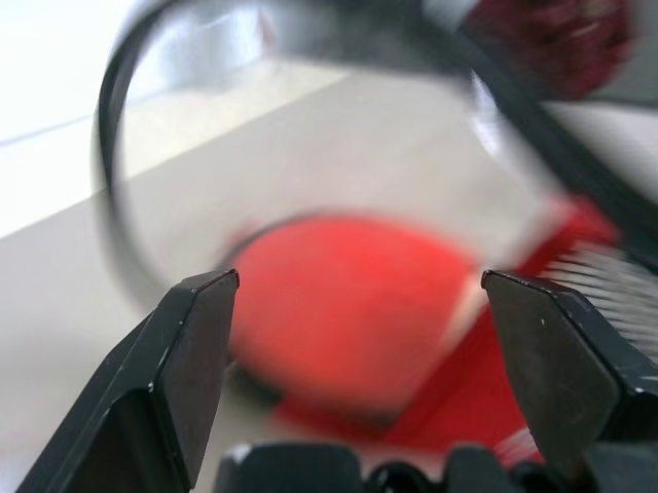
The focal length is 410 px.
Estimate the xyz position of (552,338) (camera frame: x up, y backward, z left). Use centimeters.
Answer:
(-1.6, -7.3, -4.1)

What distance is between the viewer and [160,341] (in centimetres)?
6.6

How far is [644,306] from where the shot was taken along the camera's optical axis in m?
0.097

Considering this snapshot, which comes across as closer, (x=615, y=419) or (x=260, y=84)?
(x=615, y=419)

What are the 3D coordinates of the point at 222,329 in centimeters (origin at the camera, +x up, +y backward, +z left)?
(-1.8, -9.2, 2.4)

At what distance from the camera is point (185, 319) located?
70 mm

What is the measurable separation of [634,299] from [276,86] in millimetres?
658

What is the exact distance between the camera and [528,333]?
0.082 metres

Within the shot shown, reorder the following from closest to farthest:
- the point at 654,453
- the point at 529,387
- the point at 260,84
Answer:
the point at 654,453
the point at 529,387
the point at 260,84

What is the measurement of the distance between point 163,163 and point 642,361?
1.462ft

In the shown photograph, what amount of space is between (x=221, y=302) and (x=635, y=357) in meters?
0.078

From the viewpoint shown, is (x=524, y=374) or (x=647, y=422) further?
(x=524, y=374)

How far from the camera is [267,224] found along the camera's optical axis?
333mm

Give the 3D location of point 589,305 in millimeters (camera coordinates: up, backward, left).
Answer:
(-10, -73, -48)

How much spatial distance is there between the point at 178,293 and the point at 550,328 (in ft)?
0.230

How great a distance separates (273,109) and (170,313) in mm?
546

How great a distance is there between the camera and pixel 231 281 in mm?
101

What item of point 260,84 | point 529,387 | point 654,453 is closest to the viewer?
point 654,453

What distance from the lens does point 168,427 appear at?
62 mm

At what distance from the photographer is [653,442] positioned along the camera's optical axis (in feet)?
0.198

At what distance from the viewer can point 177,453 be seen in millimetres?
64

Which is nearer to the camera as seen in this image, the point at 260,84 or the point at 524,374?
the point at 524,374
